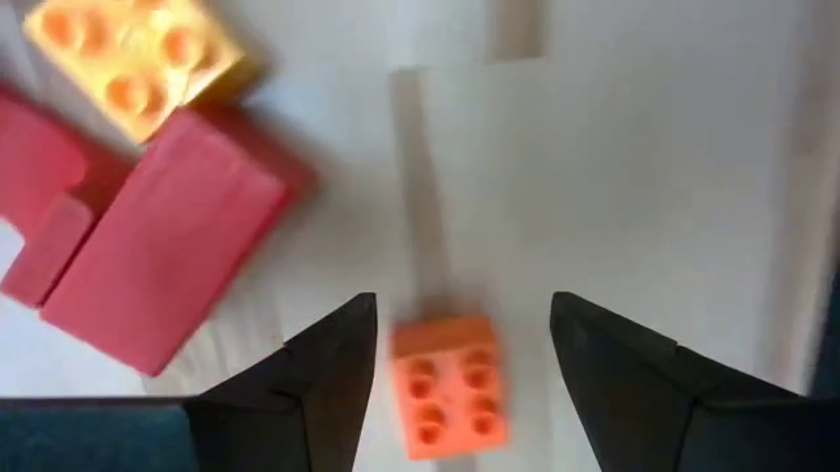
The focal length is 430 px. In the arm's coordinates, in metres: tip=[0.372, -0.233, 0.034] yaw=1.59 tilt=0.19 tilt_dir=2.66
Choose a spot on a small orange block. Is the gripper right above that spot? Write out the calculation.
Small orange block: at (446, 386)
Going straight down, the gripper lands at: (448, 285)
Error right in the picture ≈ -0.002 m
Error up in the picture ≈ -0.026 m
Picture right, in the arm's axes = (cos(yaw), sin(yaw)) = (cos(1.59), sin(1.59)) = (-0.019, 1.000)
Picture up, in the arm's axes = (-sin(yaw), cos(yaw)) = (-1.000, -0.019)
Move = error right × picture right + error up × picture up = -0.002 × (-0.019, 1.000) + (-0.026) × (-1.000, -0.019) = (0.026, -0.002) m
New position = tip + move = (0.372, -0.233) + (0.026, -0.002) = (0.398, -0.235) m
Length of the move = √(0.026² + (-0.002)²) = 0.026 m
Lined up (within 0.02 m)? 0.026 ≥ 0.02, so no
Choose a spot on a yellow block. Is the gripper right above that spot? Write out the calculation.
Yellow block: at (138, 53)
Going straight down, the gripper lands at: (448, 285)
Error right in the picture ≈ -0.072 m
Error up in the picture ≈ 0.062 m
Picture right, in the arm's axes = (cos(yaw), sin(yaw)) = (cos(1.59), sin(1.59)) = (-0.019, 1.000)
Picture up, in the arm's axes = (-sin(yaw), cos(yaw)) = (-1.000, -0.019)
Move = error right × picture right + error up × picture up = -0.072 × (-0.019, 1.000) + 0.062 × (-1.000, -0.019) = (-0.061, -0.073) m
New position = tip + move = (0.372, -0.233) + (-0.061, -0.073) = (0.311, -0.306) m
Length of the move = √((-0.061)² + (-0.073)²) = 0.095 m
Lined up (within 0.02 m)? 0.095 ≥ 0.02, so no
